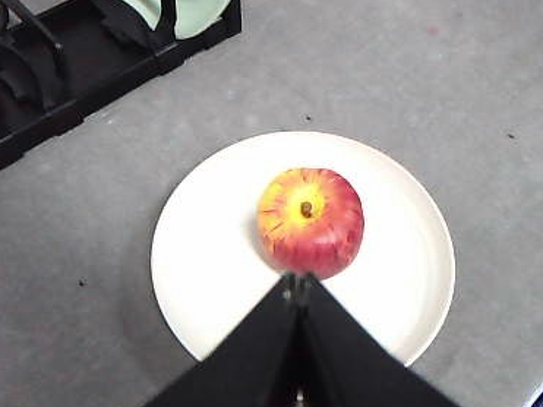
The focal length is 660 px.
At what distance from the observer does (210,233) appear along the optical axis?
0.474 meters

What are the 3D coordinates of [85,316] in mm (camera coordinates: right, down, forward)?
(-122, 74, 451)

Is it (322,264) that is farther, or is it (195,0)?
(195,0)

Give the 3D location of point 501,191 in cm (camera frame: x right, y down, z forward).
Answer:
(17.7, -1.0, 50.7)

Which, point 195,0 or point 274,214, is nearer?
point 274,214

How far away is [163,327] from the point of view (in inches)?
17.62

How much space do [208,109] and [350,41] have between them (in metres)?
0.148

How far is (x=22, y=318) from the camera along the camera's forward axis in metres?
0.450

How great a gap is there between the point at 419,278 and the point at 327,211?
3.45 inches

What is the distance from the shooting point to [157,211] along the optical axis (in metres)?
0.496

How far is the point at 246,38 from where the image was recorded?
0.595 meters

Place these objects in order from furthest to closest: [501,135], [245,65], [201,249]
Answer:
[245,65] > [501,135] > [201,249]

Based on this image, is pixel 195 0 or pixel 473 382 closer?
pixel 473 382

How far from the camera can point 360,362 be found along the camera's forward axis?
0.094 meters

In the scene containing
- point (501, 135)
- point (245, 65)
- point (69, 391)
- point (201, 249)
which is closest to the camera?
point (69, 391)

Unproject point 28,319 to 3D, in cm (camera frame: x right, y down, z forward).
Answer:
(-15.8, 7.6, 44.9)

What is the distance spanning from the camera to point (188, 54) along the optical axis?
0.576 metres

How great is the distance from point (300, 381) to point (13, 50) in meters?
0.498

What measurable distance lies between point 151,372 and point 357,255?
0.518 ft

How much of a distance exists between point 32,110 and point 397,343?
32.7cm

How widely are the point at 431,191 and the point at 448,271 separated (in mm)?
76

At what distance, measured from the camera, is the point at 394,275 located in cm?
46.2

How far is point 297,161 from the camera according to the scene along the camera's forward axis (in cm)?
51.0
